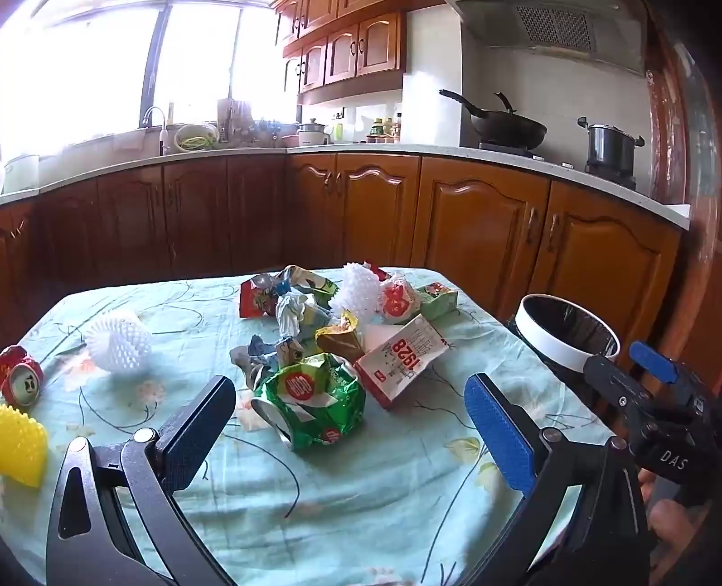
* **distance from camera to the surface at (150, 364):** 9.5 in.
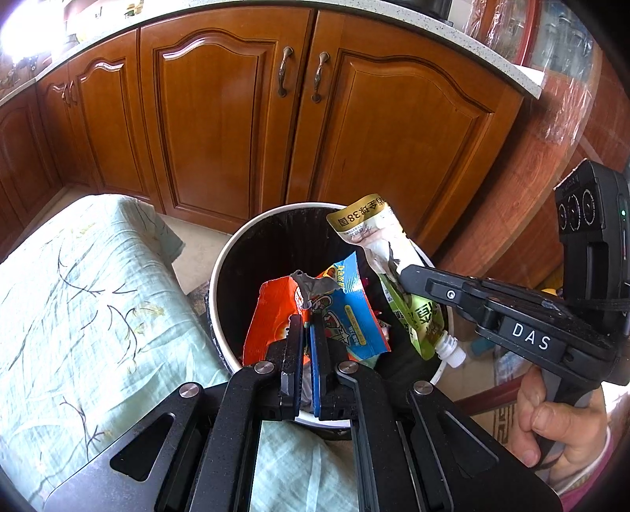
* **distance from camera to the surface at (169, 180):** 25.5 in.
